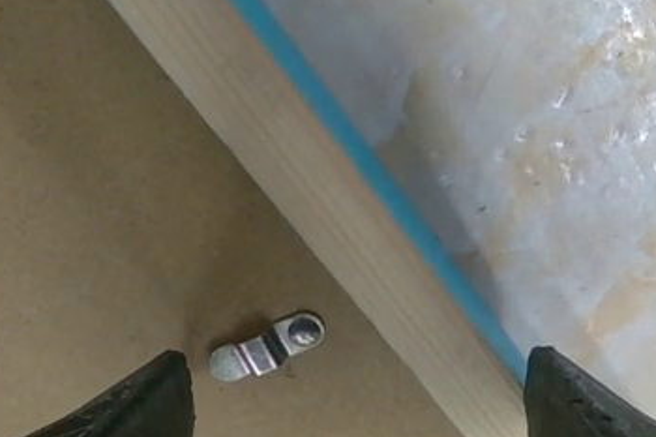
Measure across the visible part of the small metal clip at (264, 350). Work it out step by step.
Real size ≈ 2.4 cm
Edge pixels: (212, 374), (323, 324)
Apparent size = √((323 − 212)² + (374 − 324)²) = 122 px
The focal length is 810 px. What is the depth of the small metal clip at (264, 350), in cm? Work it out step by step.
Depth = focal length × real size / apparent size = 810 × 2.4 / 122 = 15.9 cm
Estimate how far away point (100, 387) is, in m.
0.158
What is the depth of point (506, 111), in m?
0.146
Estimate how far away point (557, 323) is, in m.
0.165
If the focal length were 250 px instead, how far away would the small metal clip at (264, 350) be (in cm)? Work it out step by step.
Depth = focal length × real size / apparent size = 250 × 2.4 / 122 = 4.9 cm
